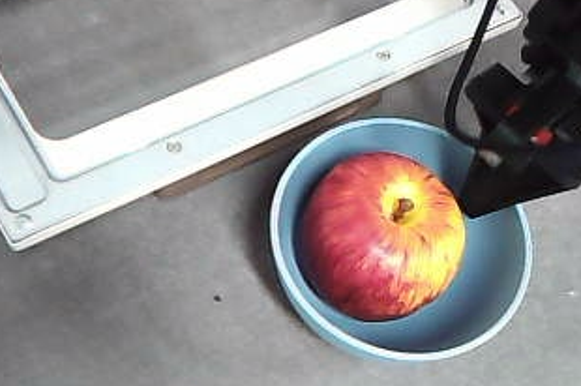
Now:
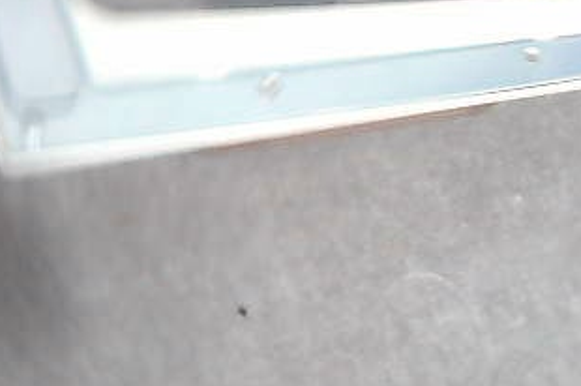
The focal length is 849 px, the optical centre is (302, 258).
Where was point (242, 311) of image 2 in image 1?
[217, 298]
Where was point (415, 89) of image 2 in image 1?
[289, 109]
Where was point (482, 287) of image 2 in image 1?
hidden
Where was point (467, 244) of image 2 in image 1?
hidden
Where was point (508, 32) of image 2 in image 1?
[363, 42]
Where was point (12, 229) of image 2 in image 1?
[50, 286]
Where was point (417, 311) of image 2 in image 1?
hidden
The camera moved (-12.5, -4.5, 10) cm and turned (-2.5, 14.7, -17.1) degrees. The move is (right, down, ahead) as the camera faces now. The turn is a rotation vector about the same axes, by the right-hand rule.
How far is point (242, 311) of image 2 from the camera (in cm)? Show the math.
In image 1: (217, 298)
Lens distortion: small
Without the rotation = (217, 298) rotated by (2.5, -14.7, 17.1) degrees = (-14, 200)
Parallax in x = -14 − 242 = -256 px
Pixels from centre = -14 − 302 = -316 px
Depth = (focal length × move right − pixels from centre × move ahead) ÷ parallax = (849 × (-12.5) − (-316) × 10) ÷ (-256) = (-10612.5 − (-3160)) ÷ (-256) = -7452.5 ÷ (-256) = 29.1 cm
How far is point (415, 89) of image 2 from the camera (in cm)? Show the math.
In image 1: (289, 109)
Lens distortion: small
Without the rotation = (289, 109) rotated by (2.5, -14.7, 17.1) degrees = (120, 35)
Parallax in x = 120 − 415 = -295 px
Pixels from centre = 120 − 302 = -182 px
Depth = (focal length × move right − pixels from centre × move ahead) ÷ parallax = (849 × (-12.5) − (-182) × 10) ÷ (-295) = (-10612.5 − (-1820)) ÷ (-295) = -8792.5 ÷ (-295) = 29.8 cm
